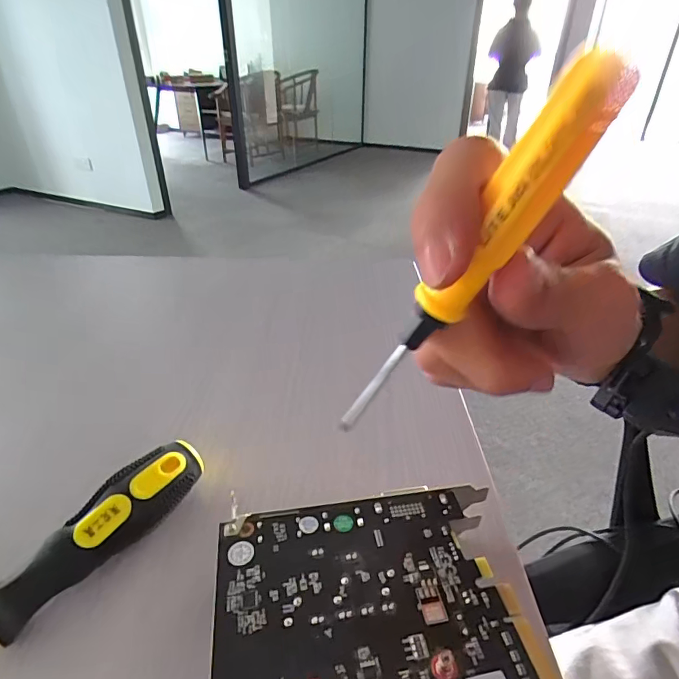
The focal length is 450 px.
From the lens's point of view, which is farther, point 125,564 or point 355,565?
point 125,564

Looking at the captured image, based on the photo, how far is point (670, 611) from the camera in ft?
1.137

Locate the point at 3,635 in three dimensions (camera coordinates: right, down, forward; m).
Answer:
(-0.133, 0.117, 0.176)

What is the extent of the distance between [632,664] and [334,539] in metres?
0.279

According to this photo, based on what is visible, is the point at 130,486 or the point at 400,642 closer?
the point at 400,642

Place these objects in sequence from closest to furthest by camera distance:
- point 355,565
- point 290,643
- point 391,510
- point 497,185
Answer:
point 497,185 < point 290,643 < point 355,565 < point 391,510

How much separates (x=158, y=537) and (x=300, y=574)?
94 mm

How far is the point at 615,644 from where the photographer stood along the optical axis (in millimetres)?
331

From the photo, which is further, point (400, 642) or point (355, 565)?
point (355, 565)

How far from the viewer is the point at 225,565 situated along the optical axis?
177 mm

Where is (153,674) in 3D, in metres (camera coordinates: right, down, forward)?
(-0.075, 0.135, 0.181)

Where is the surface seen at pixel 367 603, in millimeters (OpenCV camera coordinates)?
(10, 97, 164)

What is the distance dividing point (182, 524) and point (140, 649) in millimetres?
58

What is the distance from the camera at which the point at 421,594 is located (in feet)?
0.548

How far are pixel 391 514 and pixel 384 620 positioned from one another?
45mm

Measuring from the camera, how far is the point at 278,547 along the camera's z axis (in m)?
0.183

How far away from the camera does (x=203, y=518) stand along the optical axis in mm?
239

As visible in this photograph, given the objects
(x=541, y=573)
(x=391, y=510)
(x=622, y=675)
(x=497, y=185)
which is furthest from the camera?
(x=541, y=573)

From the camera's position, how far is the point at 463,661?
14.8 cm

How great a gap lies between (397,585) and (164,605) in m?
0.107

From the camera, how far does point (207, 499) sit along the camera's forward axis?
249mm

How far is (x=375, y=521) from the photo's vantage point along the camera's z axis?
19.4cm

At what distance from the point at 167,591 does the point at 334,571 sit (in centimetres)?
8.6
